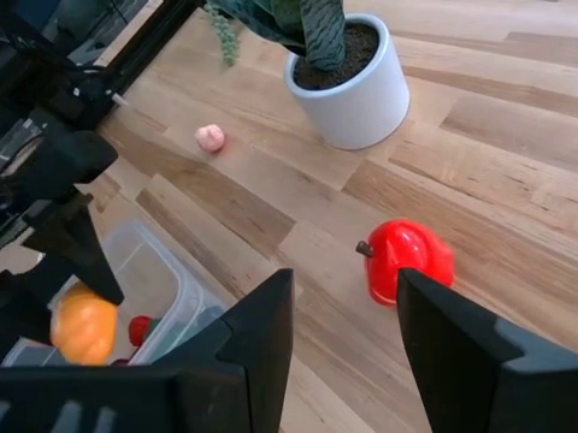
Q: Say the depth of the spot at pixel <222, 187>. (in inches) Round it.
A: 17 in.
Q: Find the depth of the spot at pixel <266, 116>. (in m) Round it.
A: 0.45 m.
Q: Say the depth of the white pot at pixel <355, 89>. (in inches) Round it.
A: 12 in.
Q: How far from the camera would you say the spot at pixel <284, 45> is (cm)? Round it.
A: 30 cm.
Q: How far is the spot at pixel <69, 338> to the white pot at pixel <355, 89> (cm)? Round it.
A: 26 cm.
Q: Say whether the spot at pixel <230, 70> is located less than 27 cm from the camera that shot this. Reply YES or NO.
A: NO.
